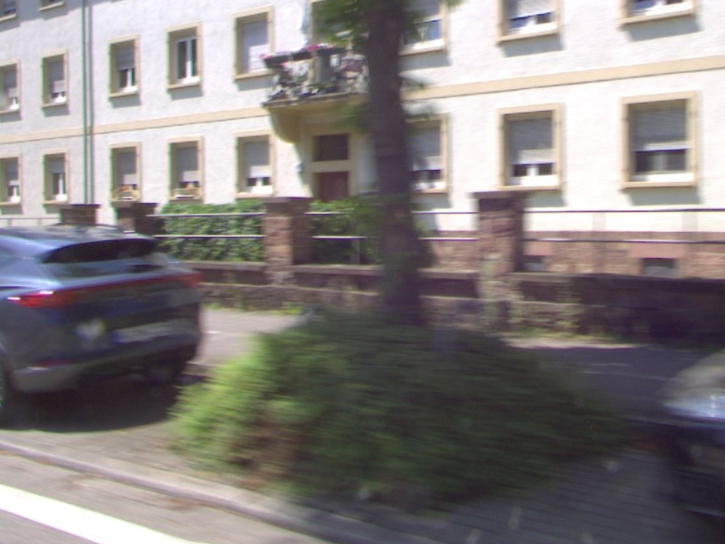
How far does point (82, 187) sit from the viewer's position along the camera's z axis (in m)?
25.5

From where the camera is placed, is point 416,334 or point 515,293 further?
point 515,293

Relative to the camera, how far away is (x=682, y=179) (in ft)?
44.5

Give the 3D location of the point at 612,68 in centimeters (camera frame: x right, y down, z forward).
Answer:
(477, -375, 1412)

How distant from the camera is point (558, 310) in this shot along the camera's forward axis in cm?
861

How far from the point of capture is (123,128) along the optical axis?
78.8ft

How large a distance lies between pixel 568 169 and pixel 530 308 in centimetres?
682

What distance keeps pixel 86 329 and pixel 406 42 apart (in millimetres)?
3374

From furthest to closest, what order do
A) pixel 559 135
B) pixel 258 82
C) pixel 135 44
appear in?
1. pixel 135 44
2. pixel 258 82
3. pixel 559 135

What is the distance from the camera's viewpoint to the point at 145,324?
270 inches

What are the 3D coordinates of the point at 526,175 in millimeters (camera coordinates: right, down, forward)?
(3478, -1956, 16036)

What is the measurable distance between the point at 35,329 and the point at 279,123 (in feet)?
43.1

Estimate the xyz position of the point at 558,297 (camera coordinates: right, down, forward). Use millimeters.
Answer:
(2246, 293, 8653)

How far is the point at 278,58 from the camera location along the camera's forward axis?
60.5 feet

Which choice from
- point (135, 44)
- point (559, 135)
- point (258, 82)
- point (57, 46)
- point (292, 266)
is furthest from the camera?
point (57, 46)

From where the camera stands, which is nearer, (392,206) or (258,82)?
(392,206)

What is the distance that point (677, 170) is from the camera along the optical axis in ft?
44.9

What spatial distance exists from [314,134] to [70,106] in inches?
411

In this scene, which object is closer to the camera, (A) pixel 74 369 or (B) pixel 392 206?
(B) pixel 392 206

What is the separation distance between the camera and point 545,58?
14995mm

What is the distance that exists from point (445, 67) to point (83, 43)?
539 inches

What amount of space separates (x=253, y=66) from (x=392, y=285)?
16.5 m

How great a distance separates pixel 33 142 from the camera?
89.1ft
